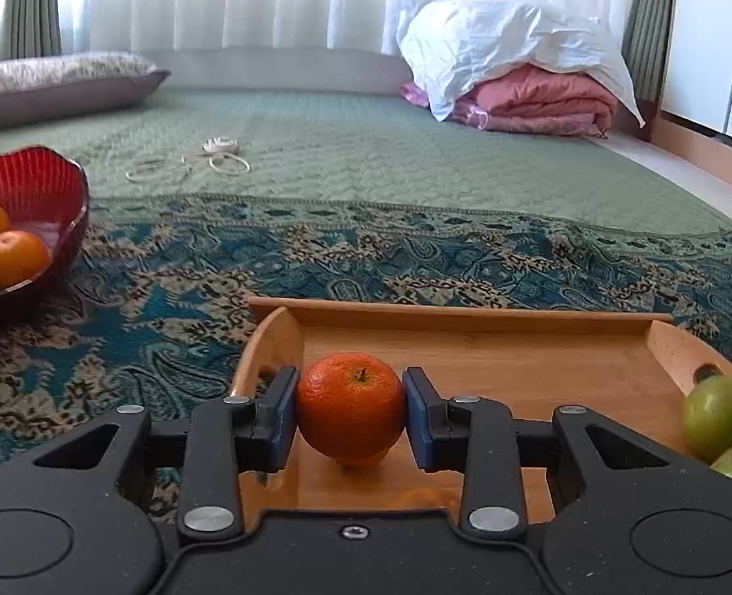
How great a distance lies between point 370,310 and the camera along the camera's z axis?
1.194 ft

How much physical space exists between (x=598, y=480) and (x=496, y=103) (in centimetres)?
131.5

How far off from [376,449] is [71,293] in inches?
13.85

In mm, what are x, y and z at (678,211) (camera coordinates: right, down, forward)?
(625, -158, 813)

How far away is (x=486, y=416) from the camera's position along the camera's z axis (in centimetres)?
10.0

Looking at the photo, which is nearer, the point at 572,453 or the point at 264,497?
the point at 572,453

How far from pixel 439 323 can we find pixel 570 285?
0.656 ft

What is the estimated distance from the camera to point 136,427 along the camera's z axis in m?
0.087

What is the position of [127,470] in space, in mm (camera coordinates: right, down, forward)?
(-41, 31, 74)

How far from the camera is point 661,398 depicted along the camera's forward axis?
0.325 m

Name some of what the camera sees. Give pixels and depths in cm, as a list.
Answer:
- orange mandarin [351, 414]: 13.0 cm
- patterned blue cloth [175, 274]: 41.4 cm
- wooden tray [475, 365]: 34.5 cm
- red bowl [25, 183]: 40.8 cm

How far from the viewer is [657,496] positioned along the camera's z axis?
6.1 centimetres

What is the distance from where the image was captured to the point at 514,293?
1.509 feet

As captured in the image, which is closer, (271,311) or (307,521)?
(307,521)

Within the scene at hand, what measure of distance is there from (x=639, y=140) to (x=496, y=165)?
3.460 feet

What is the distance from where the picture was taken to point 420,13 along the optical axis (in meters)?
1.361

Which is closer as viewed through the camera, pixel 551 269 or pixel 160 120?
pixel 551 269

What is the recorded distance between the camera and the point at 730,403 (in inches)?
9.61
